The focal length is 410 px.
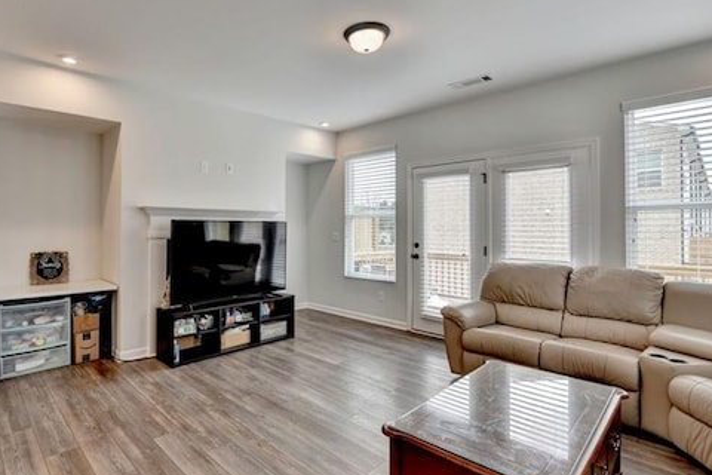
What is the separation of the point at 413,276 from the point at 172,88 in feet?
11.2

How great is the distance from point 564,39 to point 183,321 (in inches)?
157

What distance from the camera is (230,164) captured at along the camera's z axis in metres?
4.58

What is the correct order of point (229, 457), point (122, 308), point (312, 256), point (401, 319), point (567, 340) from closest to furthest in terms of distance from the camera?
point (229, 457), point (567, 340), point (122, 308), point (401, 319), point (312, 256)

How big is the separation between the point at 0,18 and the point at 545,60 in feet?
13.5

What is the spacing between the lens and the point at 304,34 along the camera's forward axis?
292cm

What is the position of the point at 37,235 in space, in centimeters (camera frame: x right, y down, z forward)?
(-318, -2, 379)

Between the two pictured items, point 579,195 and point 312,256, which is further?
point 312,256

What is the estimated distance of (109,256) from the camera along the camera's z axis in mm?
3957

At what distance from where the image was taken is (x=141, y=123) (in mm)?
3829

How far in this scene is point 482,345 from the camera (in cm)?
333

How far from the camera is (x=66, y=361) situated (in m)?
3.57

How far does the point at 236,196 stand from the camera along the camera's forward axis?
4651mm

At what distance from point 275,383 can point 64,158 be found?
3.16m

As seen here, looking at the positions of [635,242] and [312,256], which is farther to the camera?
[312,256]

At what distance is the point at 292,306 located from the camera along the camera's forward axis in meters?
4.74

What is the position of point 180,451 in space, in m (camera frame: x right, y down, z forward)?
(-1.02, 1.23, 2.27)

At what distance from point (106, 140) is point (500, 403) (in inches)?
170

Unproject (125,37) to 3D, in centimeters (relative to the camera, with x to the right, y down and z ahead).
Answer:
(-172, -148, 285)

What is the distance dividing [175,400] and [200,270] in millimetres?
1369

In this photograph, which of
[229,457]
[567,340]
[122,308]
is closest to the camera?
[229,457]

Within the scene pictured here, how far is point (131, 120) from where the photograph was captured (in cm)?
376

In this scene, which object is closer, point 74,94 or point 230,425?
point 230,425
